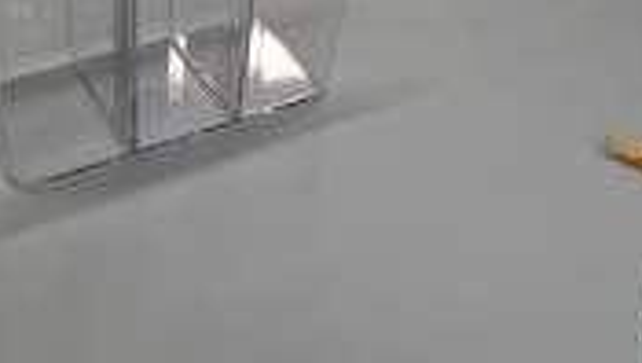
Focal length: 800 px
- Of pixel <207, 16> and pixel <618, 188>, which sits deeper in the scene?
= pixel <618, 188>
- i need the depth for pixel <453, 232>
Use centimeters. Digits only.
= 27.3
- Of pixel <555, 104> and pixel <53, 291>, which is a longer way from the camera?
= pixel <555, 104>
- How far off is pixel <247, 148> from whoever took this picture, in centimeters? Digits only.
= 28.6
